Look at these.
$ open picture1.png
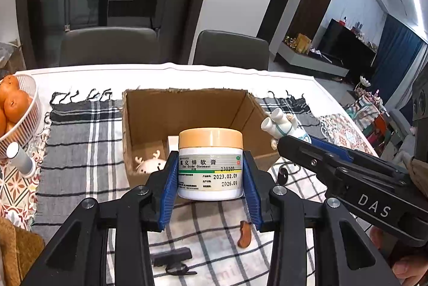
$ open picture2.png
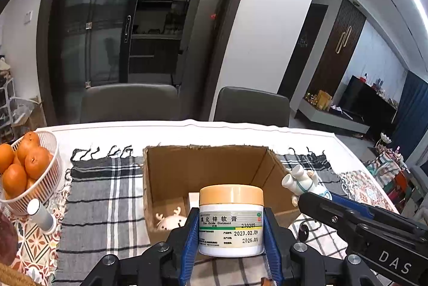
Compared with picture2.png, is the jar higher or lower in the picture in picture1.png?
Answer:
higher
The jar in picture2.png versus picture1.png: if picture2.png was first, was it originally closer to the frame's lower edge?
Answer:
yes
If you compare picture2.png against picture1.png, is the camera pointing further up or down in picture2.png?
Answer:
up
